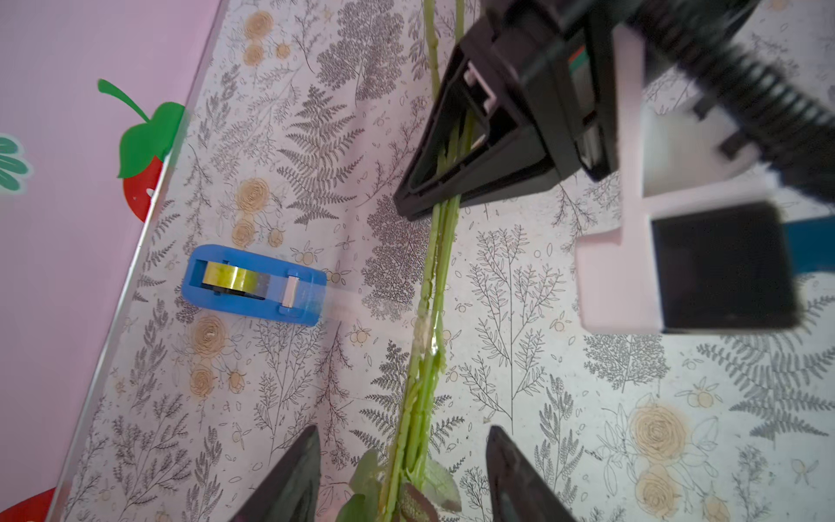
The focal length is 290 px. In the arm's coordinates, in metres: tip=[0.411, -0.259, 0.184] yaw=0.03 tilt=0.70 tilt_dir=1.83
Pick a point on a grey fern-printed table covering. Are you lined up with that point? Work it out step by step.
Grey fern-printed table covering: at (671, 428)
Spot straight below the gripper: (445, 374)
Gap right in the picture ≈ 0.171 m
Gap up in the picture ≈ -0.035 m
Picture right, in the arm's axes = (cos(yaw), sin(yaw)) = (cos(0.03), sin(0.03)) = (1.000, 0.030)
Picture up, in the arm's axes = (-sin(yaw), cos(yaw)) = (-0.030, 1.000)
Move = gap right × picture right + gap up × picture up = 0.171 × (1.000, 0.030) + (-0.035) × (-0.030, 1.000) = (0.172, -0.030) m
New position = tip + move = (0.411, -0.259) + (0.172, -0.030) = (0.583, -0.289) m
Distance to move = √(0.172² + (-0.030)²) = 0.175 m
Lined up (within 0.02 m)? 0.175 ≥ 0.02, so no
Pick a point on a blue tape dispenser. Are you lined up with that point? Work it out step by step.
Blue tape dispenser: at (236, 281)
Spot straight below the gripper: (445, 374)
Gap right in the picture ≈ -0.166 m
Gap up in the picture ≈ 0.074 m
Picture right, in the arm's axes = (cos(yaw), sin(yaw)) = (cos(0.03), sin(0.03)) = (1.000, 0.030)
Picture up, in the arm's axes = (-sin(yaw), cos(yaw)) = (-0.030, 1.000)
Move = gap right × picture right + gap up × picture up = -0.166 × (1.000, 0.030) + 0.074 × (-0.030, 1.000) = (-0.168, 0.069) m
New position = tip + move = (0.411, -0.259) + (-0.168, 0.069) = (0.243, -0.190) m
Distance to move = √((-0.168)² + 0.069²) = 0.182 m
Lined up (within 0.02 m)? 0.182 ≥ 0.02, so no
